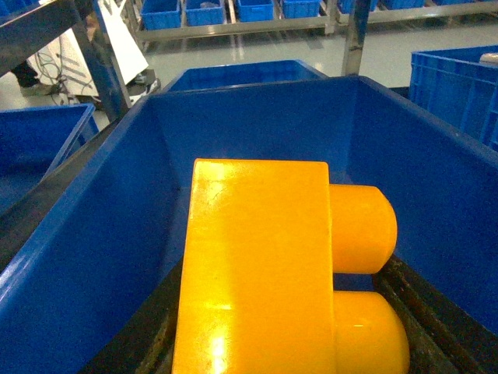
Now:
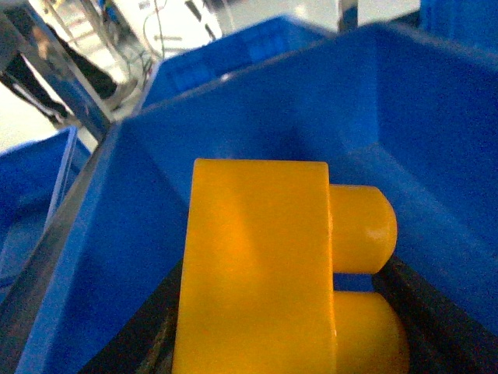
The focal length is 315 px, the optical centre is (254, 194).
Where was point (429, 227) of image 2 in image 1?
hidden
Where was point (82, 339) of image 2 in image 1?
[96, 214]
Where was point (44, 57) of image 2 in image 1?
[90, 40]
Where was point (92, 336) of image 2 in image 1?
[101, 217]
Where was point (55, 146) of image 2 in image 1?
[69, 116]
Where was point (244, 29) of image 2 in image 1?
[262, 63]
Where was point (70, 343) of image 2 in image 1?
[89, 210]
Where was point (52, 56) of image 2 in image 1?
[96, 42]
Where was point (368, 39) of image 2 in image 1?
[353, 86]
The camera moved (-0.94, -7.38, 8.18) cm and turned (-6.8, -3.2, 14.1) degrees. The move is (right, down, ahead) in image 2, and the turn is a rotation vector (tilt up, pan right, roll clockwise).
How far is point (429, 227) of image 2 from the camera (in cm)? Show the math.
Same point in image 1: hidden, so can't triangulate
Depth: about 35.0 cm
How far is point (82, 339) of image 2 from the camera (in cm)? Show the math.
Same point in image 1: (96, 214)
Lens distortion: small
With the camera's turn undone = (96, 214) rotated by (6.8, 3.2, -14.1) degrees = (123, 211)
Disparity in y = 211 - 339 = -128 px
Pixels from centre = 211 - 194 = 17 px
Depth = (focal length * move down - pixels from centre * move ahead) / disparity = (315 * (-7.38) - 17 * 8.18) / (-128) = (-2324.7 - 139.06) / (-128) = -2463.76 / (-128) = 19.2 cm
